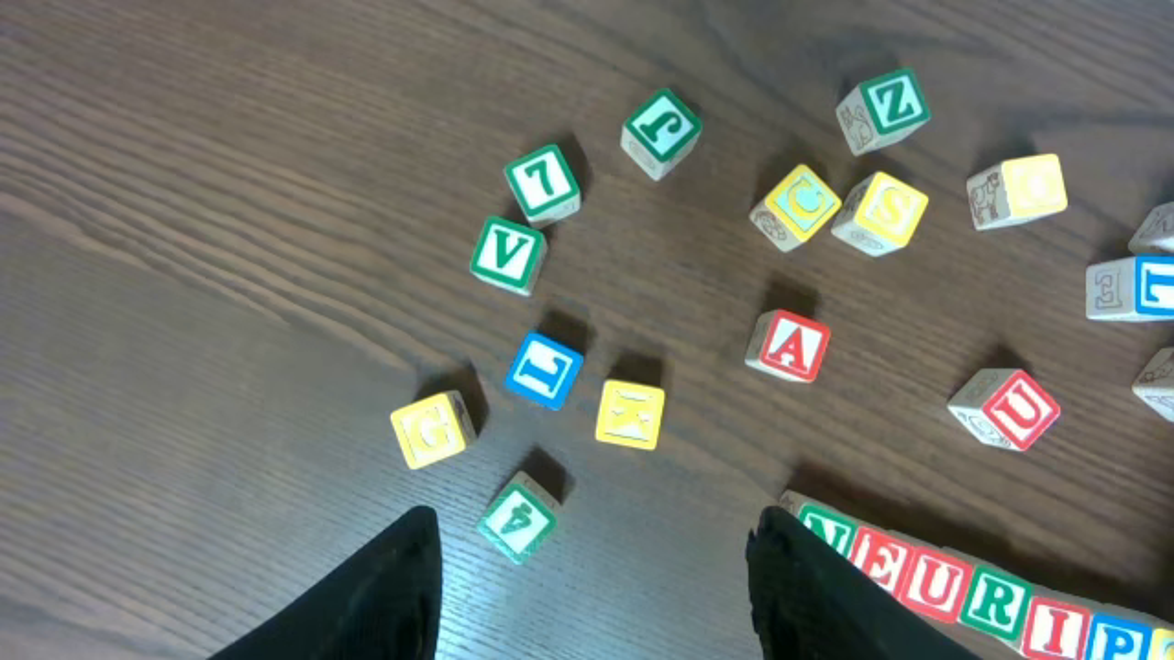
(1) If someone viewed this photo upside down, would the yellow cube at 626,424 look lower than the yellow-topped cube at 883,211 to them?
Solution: No
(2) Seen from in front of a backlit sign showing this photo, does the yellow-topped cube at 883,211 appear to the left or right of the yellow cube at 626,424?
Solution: Right
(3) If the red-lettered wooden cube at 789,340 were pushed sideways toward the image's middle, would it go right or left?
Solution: Left
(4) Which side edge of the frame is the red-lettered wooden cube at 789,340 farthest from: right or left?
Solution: Left
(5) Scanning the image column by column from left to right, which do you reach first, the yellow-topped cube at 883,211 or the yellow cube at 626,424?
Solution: The yellow cube
